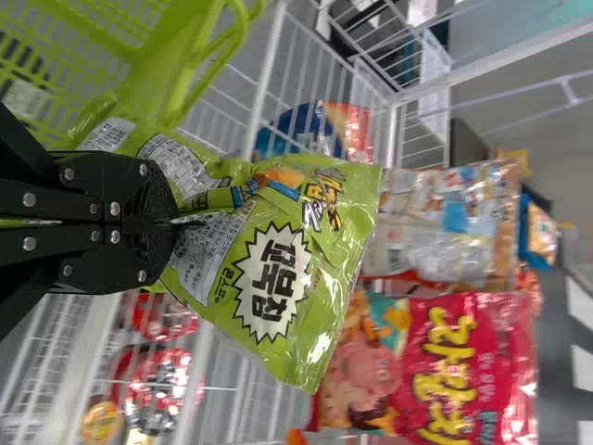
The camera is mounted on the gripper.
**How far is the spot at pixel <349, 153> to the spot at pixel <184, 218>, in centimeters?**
I'd say 39.5 cm.

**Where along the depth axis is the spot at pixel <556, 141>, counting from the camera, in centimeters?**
It's roughly 151.2 cm from the lens.

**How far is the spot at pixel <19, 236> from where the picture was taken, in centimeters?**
About 9.6 cm.

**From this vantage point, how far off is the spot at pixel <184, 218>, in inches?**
Around 7.1 in.

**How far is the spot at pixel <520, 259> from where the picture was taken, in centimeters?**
Its depth is about 140.9 cm.

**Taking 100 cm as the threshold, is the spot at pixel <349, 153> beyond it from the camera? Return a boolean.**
false

